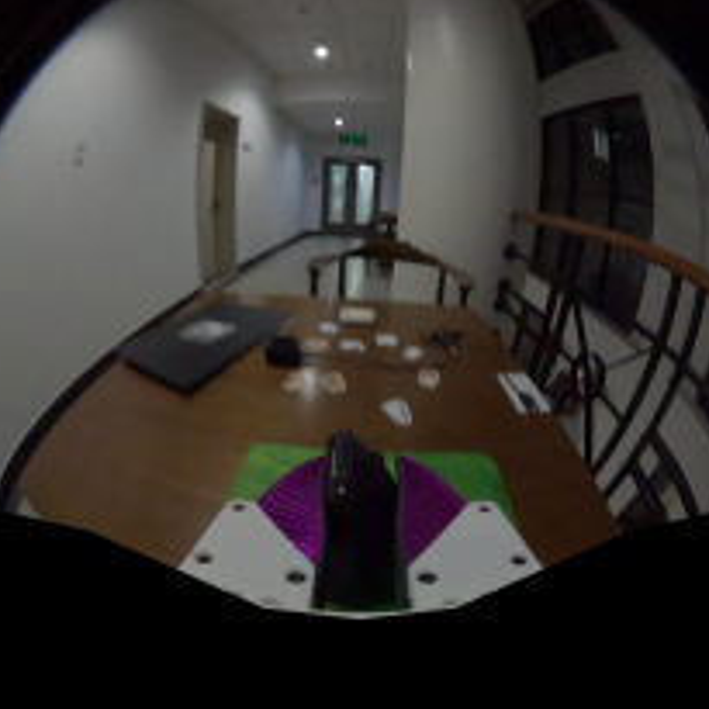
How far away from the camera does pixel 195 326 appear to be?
1.651 feet

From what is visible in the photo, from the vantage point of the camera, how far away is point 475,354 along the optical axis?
50.2 cm

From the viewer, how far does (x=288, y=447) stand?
0.956 ft

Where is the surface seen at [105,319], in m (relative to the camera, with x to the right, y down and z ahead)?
(-1.598, -0.204, 1.421)

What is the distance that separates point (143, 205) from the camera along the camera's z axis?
154.3 cm

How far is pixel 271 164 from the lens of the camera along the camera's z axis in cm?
370.4

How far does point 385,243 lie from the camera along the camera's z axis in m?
1.179

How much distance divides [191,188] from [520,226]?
255.1 centimetres

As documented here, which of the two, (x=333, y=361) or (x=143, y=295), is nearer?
(x=333, y=361)

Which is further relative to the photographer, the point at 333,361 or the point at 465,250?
the point at 465,250

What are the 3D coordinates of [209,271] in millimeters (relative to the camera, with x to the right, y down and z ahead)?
(-1656, -931, 3073)

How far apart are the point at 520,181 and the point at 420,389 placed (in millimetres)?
1293

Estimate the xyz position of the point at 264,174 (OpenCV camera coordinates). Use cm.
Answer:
(-126.9, -249.2, 354.8)

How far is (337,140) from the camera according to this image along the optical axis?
5.223 meters

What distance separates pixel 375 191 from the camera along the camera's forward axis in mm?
5738

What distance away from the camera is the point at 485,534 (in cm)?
7.7

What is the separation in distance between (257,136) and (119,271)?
2.711 meters

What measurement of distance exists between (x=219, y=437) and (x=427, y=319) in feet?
1.558

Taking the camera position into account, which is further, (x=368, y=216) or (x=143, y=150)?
(x=368, y=216)

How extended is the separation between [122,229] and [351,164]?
5.380 meters

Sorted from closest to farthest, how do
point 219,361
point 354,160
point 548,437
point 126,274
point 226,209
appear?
point 548,437, point 219,361, point 126,274, point 226,209, point 354,160

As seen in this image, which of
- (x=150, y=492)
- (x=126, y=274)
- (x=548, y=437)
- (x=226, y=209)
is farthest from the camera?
(x=226, y=209)

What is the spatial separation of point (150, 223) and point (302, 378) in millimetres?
2158
